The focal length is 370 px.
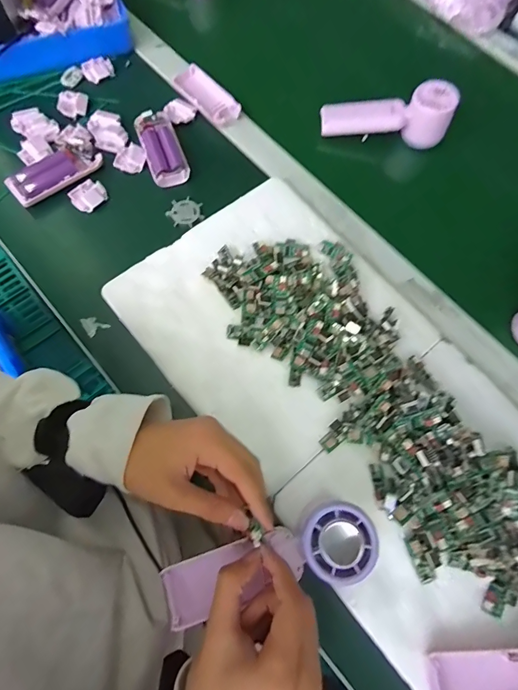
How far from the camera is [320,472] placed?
0.343 m

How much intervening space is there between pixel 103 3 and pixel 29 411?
52.7 cm

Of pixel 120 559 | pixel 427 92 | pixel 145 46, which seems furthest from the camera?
pixel 145 46

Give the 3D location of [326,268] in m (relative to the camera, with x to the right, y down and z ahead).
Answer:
(0.074, -0.083, 0.405)

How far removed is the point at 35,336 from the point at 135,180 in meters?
0.436

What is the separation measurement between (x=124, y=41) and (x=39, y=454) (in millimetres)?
543

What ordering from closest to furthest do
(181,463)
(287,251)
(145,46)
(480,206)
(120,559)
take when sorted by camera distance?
1. (181,463)
2. (120,559)
3. (287,251)
4. (145,46)
5. (480,206)

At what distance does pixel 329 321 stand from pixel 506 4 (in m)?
0.645

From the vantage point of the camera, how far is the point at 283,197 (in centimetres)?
44.8

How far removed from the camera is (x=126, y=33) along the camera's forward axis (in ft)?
1.647

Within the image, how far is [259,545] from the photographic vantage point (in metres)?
0.286

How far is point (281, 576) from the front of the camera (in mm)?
264

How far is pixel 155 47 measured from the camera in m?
0.520

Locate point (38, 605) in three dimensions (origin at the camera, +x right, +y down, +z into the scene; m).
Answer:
(-0.145, 0.172, 0.245)

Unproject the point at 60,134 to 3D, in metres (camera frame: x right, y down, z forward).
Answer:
(-0.246, -0.262, 0.460)

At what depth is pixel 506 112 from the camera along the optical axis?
70.7cm

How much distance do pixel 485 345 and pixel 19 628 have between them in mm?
466

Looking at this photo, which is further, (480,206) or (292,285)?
(480,206)

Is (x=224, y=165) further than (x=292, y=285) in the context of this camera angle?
Yes

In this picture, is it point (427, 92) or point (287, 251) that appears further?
point (427, 92)

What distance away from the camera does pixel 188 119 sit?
483 mm

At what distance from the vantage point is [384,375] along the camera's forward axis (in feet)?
1.145

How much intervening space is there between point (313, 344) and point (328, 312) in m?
0.042
